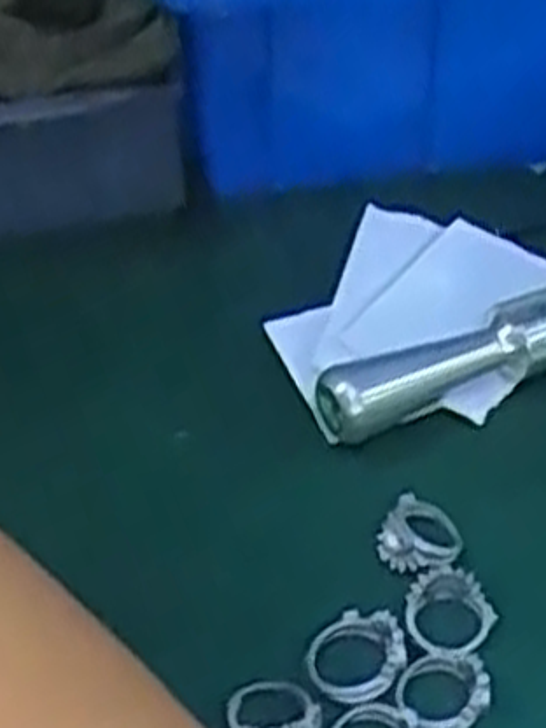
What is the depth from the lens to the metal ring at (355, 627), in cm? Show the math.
Edges: (304, 658), (407, 658)
Real size parallel to the image plane: about 2.5 cm
Size in the image = 407 - 304 = 103 px
Focal length: about 1310 px
Distance = focal length * real size / size in the image = 1310 * 2.5 / 103 = 31.8 cm
